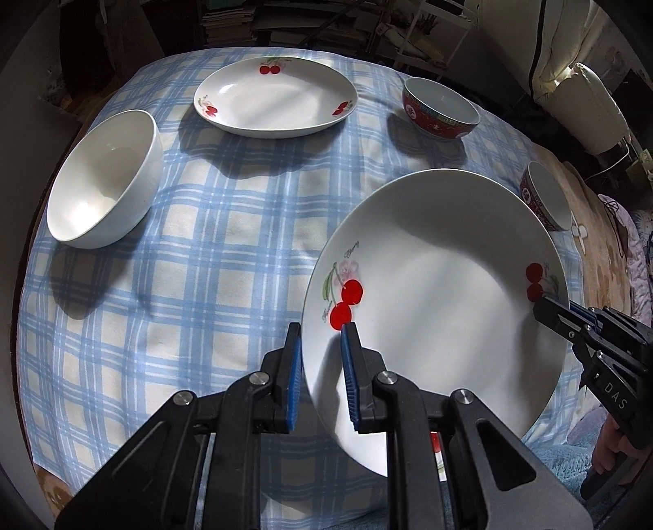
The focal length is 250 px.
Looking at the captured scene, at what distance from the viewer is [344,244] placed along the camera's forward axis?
0.127m

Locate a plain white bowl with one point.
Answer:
[102, 179]

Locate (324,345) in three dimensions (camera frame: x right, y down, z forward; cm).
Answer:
(0.0, 3.9, 11.9)

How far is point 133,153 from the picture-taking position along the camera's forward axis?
0.581 feet

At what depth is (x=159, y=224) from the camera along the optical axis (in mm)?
185

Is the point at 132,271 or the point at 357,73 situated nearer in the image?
the point at 132,271

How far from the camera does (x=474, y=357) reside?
0.460 feet

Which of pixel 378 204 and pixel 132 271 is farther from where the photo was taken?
pixel 132 271

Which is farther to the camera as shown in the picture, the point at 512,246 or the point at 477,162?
the point at 477,162

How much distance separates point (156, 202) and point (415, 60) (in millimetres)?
883

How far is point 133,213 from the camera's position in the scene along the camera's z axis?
152 mm

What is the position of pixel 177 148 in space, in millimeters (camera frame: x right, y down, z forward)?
(-151, -121, 208)

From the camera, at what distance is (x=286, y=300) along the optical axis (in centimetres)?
19.5

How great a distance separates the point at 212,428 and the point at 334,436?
2.46 inches

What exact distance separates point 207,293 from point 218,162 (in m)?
0.122

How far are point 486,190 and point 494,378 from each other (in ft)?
0.426

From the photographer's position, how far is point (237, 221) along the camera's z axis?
202 millimetres

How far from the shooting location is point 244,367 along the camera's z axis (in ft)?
0.581

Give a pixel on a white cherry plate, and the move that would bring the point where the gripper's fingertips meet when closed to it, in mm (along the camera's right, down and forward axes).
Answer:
(440,285), offset (75, -22, 18)
